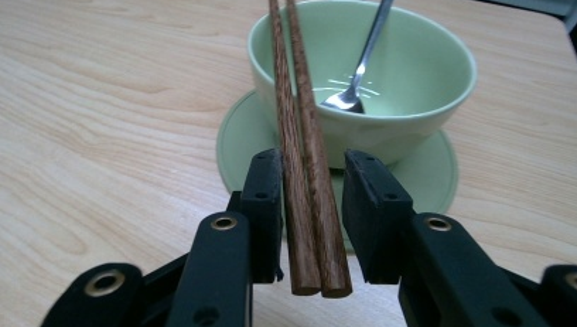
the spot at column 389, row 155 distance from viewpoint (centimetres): 15
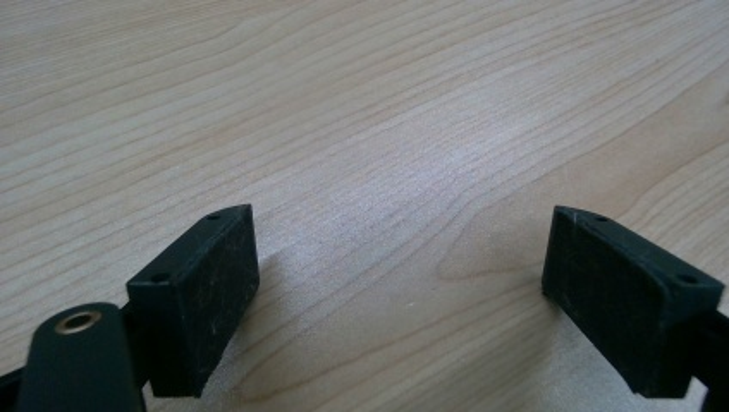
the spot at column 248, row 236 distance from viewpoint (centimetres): 9
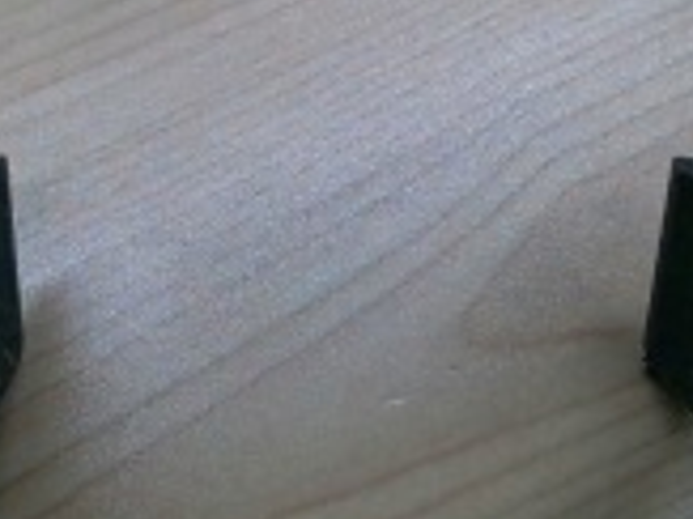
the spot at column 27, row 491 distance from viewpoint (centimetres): 10
